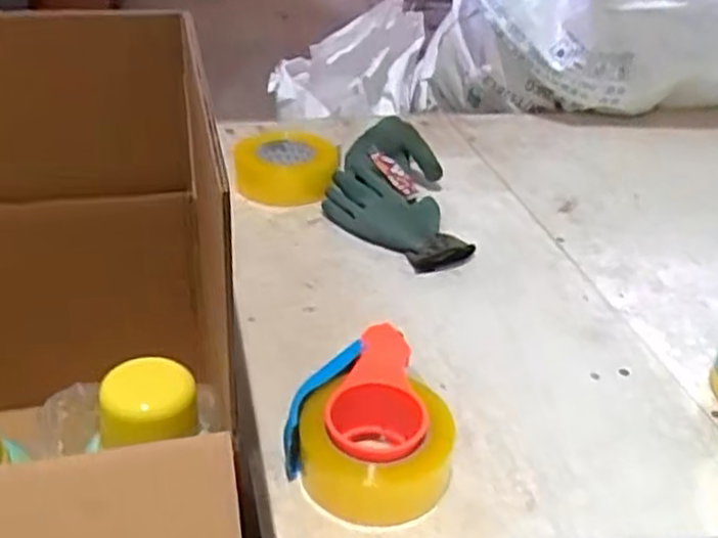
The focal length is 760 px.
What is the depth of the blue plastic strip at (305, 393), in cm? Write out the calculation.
Opposite edges: (359, 339), (287, 478)
Real size ≈ 12.7 cm
Apparent size = √((359 − 287)² + (478 − 339)²) = 157 px
Depth = focal length × real size ÷ apparent size = 760 × 12.7 ÷ 157 = 61.5 cm
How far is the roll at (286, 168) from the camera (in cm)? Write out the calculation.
Opposite edges: (233, 166), (338, 166)
Real size ≈ 14.3 cm
Apparent size = 338 − 233 = 105 px
Depth = focal length × real size ÷ apparent size = 760 × 14.3 ÷ 105 = 103.5 cm
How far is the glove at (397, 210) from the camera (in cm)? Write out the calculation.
Opposite edges: (337, 171), (475, 250)
Real size ≈ 20.3 cm
Apparent size = √((475 − 337)² + (250 − 171)²) = 159 px
Depth = focal length × real size ÷ apparent size = 760 × 20.3 ÷ 159 = 97.0 cm
